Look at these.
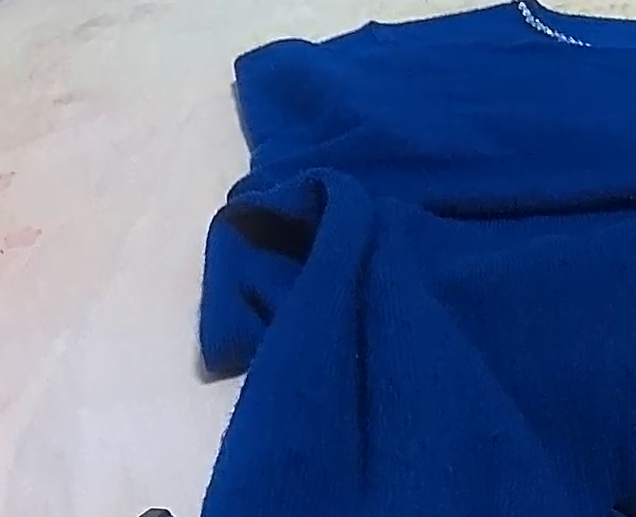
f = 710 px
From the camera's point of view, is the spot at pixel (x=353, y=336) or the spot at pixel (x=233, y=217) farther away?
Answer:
spot at pixel (x=233, y=217)
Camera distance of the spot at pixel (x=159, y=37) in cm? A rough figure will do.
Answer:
45
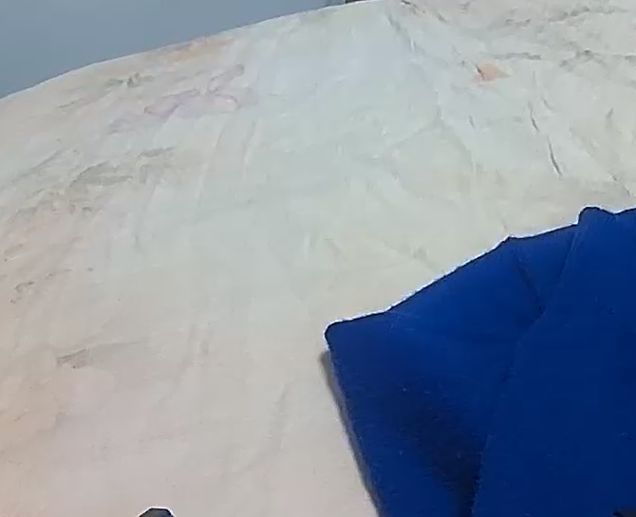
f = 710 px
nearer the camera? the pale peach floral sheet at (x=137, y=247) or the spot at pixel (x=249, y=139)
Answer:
pale peach floral sheet at (x=137, y=247)
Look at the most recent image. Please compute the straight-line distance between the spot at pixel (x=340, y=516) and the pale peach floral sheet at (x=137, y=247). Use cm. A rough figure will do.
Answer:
19
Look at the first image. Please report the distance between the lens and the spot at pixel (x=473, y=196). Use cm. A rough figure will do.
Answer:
23
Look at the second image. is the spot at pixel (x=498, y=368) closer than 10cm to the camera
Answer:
no
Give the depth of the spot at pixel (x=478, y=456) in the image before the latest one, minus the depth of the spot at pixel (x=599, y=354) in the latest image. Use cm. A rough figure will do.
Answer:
-7
